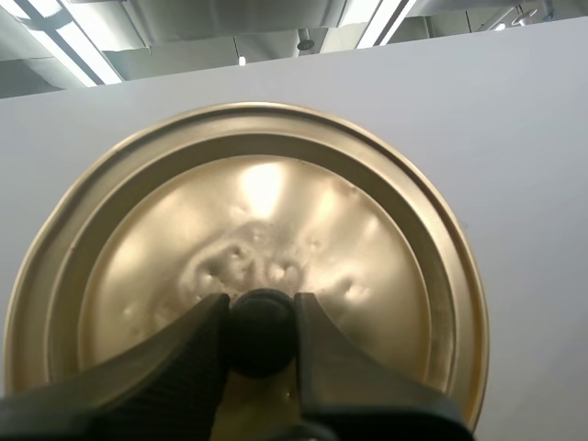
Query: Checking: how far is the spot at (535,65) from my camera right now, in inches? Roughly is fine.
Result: 19 inches.
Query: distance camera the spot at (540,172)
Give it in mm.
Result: 455 millimetres.
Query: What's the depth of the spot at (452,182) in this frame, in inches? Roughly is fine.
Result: 17 inches.
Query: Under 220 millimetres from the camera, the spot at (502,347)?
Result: No.
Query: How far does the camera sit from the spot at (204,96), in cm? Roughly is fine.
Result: 42 centimetres.
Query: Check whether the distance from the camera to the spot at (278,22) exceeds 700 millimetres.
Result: Yes.
